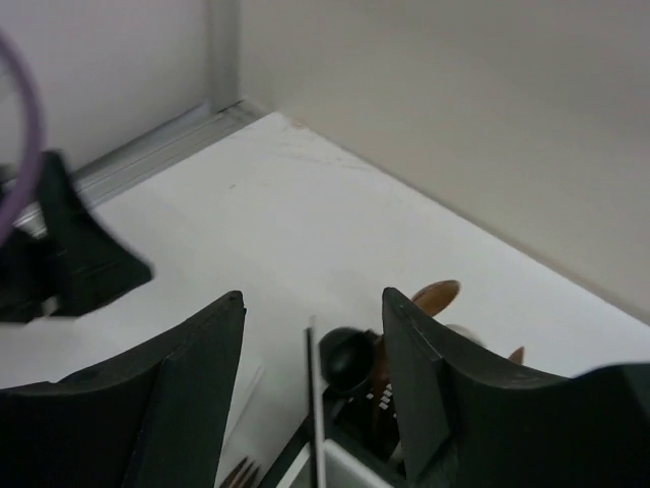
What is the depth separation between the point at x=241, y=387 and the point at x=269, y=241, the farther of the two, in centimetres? 13.4
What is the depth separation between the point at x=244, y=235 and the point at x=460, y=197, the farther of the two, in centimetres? 9.5
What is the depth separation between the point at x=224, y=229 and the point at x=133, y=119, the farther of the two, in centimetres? 13.3
